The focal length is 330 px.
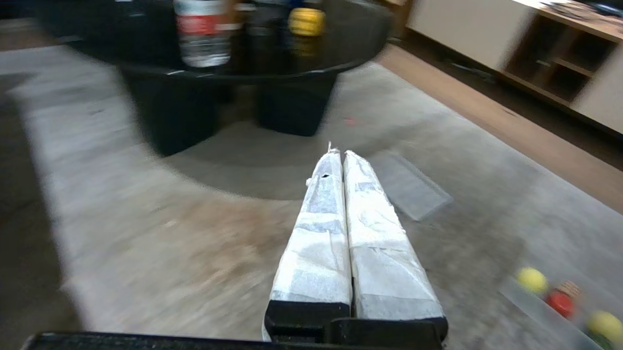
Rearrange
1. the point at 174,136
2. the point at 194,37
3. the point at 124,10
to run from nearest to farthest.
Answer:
1. the point at 194,37
2. the point at 124,10
3. the point at 174,136

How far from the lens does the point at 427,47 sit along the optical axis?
2.027 m

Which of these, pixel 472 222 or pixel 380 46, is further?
pixel 472 222

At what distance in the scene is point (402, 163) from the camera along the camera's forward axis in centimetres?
116.7

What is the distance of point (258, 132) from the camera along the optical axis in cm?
118.7

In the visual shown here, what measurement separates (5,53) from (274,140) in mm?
1199

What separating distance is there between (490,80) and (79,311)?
6.656 ft

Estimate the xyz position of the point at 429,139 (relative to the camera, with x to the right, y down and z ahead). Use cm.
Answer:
(47.1, -14.1, 131.0)

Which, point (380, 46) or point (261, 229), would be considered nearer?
point (380, 46)

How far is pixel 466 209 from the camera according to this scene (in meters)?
1.052

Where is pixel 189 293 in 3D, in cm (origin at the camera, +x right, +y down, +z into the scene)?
(-27.6, 27.0, 73.4)

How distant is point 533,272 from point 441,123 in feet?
2.456

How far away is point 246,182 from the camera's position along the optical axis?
1.003 meters

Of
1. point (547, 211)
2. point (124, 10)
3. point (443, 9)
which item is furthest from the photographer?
point (443, 9)

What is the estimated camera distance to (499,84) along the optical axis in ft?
5.885

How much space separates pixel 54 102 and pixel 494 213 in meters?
1.556

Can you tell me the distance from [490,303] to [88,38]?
1.082 m

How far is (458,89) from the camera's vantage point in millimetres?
1690

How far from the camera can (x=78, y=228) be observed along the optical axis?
814 millimetres

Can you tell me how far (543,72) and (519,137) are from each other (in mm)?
351

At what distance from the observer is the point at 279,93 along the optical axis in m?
1.080

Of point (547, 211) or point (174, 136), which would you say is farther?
point (547, 211)

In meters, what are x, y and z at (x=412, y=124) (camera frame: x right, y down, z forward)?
(0.419, -0.212, 1.373)
